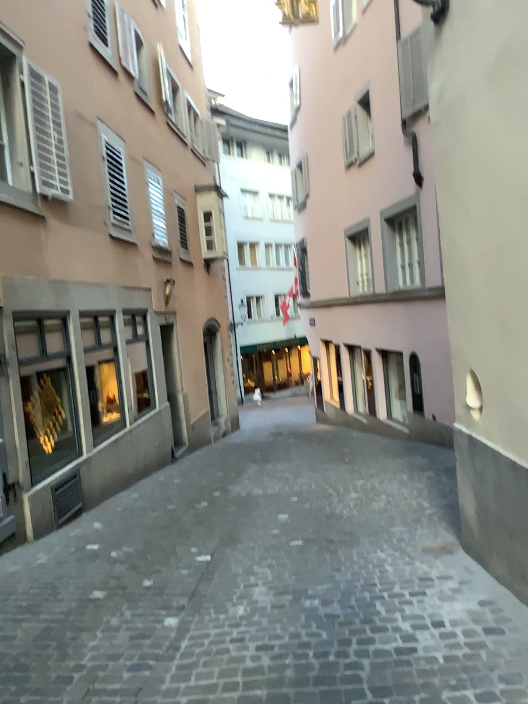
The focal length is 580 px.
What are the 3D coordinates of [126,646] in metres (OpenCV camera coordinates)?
(-0.73, 1.63, 3.13)

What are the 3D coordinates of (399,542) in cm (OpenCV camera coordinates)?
(105, 153, 449)

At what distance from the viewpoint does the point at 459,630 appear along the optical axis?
291 centimetres

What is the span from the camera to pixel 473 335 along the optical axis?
3.53m

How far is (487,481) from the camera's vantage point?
11.4 feet

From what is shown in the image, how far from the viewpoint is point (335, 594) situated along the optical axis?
3.57 metres

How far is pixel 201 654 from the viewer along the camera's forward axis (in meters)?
2.95

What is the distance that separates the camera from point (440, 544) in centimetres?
434

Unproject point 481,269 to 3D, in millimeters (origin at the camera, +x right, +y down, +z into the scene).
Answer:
(1233, -422, 3277)

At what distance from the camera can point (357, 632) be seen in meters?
3.01

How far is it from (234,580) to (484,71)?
348cm

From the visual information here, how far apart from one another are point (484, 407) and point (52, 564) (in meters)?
3.54

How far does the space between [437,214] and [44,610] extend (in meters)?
3.64

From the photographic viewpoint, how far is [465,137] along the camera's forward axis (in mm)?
3236

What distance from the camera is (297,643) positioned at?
2959mm
